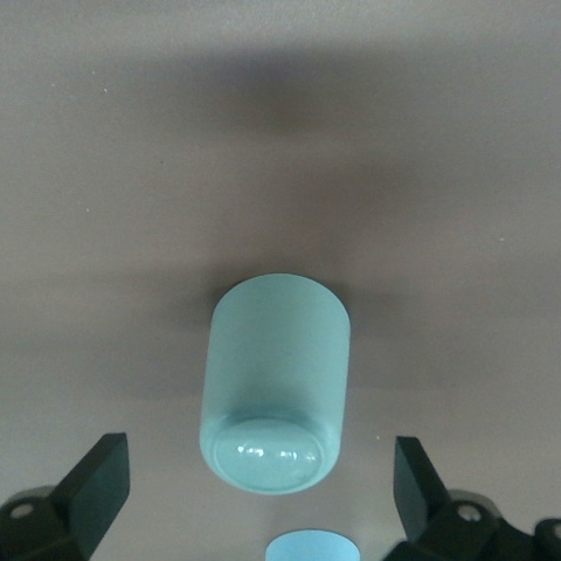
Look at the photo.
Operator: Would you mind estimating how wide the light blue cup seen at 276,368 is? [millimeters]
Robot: Approximately 62 mm.
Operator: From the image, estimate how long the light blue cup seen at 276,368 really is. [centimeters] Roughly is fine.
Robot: Around 10 cm long.
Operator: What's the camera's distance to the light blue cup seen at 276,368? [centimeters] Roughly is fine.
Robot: Its depth is about 18 cm.
